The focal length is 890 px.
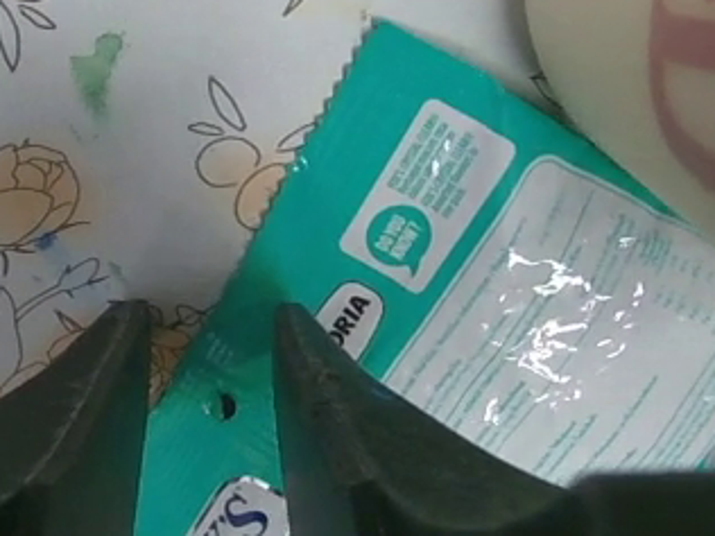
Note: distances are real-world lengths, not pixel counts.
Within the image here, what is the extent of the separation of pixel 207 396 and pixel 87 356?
0.161ft

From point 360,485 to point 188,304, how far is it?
8.0cm

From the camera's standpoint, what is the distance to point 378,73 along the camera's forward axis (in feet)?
0.440

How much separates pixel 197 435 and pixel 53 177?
5.8 cm

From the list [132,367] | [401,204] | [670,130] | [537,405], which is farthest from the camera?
[537,405]

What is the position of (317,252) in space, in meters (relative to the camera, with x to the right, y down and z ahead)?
(-0.007, -0.003, 0.148)

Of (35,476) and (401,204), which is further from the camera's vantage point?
(401,204)

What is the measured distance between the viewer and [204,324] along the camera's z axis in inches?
5.98

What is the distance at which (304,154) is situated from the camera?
0.139 m

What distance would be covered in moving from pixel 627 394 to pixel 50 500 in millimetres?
127

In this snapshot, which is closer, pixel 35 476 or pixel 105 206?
pixel 35 476

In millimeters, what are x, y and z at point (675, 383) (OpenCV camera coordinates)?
(56, 20, 170)

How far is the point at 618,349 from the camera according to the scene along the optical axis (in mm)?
167

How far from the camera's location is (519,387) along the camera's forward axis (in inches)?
6.66

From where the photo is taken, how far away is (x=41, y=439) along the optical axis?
0.275 ft

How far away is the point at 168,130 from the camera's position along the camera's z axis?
0.130 meters

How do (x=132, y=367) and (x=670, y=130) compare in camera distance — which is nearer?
(x=670, y=130)

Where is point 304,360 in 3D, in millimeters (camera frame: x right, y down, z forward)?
(-7, 12, 114)

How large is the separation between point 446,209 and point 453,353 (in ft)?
0.094

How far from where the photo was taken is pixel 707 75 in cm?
9.3

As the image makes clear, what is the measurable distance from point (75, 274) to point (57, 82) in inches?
1.32

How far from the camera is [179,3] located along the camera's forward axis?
0.119m

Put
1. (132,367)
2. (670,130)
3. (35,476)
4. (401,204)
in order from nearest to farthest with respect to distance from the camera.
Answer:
1. (35,476)
2. (670,130)
3. (132,367)
4. (401,204)
